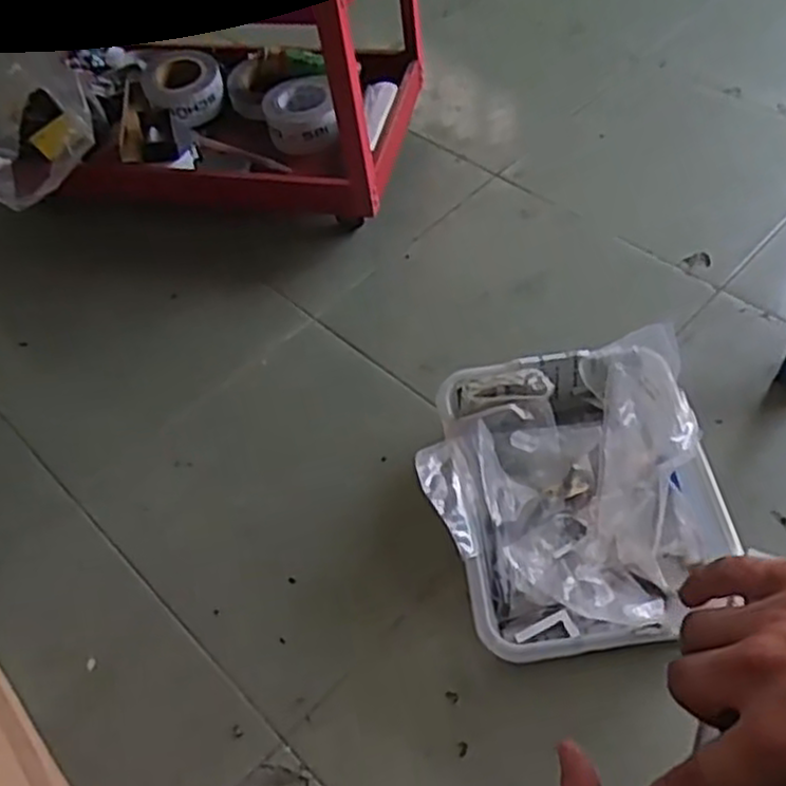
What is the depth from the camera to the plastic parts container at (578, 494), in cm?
86.0
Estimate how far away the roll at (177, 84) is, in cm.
132.2
